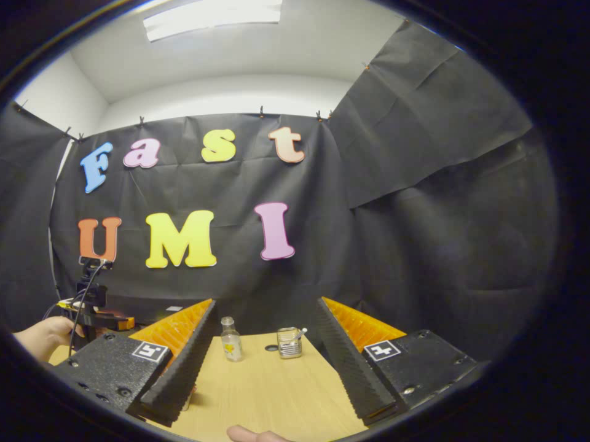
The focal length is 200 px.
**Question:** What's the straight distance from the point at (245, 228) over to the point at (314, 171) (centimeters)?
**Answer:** Close to 53.8 centimeters.

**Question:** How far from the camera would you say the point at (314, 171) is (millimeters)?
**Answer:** It's 1100 millimeters away.

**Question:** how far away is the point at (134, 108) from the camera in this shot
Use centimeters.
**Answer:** Close to 130.2 centimeters.

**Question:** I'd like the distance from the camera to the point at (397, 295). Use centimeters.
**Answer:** Roughly 70.0 centimeters.

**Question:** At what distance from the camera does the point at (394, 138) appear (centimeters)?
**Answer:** Around 71.7 centimeters.

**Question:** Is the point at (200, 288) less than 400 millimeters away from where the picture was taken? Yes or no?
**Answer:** no

